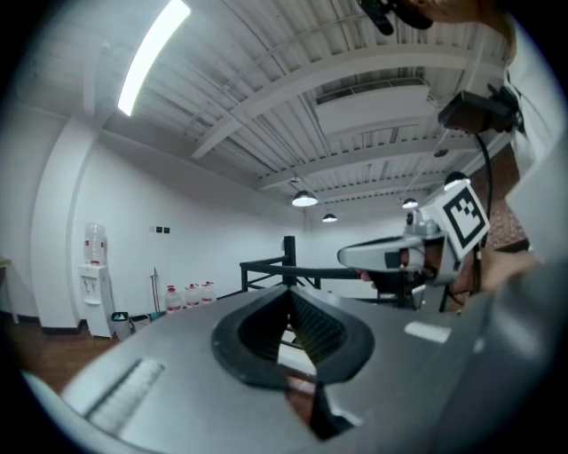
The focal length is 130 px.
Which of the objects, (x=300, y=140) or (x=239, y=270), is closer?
(x=300, y=140)

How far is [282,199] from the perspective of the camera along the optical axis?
480.4 centimetres

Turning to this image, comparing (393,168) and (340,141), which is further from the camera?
(393,168)

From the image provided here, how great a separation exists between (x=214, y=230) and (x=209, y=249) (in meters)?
0.383

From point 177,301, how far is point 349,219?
6197 mm

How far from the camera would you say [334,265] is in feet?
18.564

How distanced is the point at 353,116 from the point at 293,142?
119.5 cm

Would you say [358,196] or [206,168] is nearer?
[206,168]

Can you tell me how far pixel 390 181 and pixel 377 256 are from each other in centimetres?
493.0

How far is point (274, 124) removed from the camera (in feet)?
6.012

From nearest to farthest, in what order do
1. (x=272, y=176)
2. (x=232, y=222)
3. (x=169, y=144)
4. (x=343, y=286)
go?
(x=169, y=144) < (x=232, y=222) < (x=272, y=176) < (x=343, y=286)

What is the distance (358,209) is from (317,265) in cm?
316.0

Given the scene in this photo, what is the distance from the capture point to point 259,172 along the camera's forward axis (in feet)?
10.735

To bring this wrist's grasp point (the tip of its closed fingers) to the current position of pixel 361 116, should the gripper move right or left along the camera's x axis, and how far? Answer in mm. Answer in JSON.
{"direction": "right", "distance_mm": 931}

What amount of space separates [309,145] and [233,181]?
5.907ft

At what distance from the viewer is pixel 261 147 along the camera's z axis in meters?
2.358

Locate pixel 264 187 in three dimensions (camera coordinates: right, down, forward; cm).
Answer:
(-59.0, -92.9, 347.9)

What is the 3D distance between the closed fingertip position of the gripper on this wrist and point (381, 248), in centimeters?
9.8

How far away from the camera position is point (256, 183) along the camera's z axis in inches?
139.60

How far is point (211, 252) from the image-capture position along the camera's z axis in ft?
7.527

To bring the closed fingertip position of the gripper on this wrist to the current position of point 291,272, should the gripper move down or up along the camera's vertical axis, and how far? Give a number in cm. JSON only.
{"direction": "down", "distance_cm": 36.0}

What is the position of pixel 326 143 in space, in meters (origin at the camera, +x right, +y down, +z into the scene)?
(0.757, -1.504, 2.272)

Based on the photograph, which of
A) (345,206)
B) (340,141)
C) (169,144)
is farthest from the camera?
(345,206)

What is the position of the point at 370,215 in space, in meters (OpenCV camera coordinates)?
(3.640, -0.275, 5.232)

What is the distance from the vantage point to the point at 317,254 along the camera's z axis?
241.17 inches

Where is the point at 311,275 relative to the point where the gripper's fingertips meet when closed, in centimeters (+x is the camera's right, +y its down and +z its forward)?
(18.7, 34.9, 85.4)

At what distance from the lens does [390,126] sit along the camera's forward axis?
4.214 ft
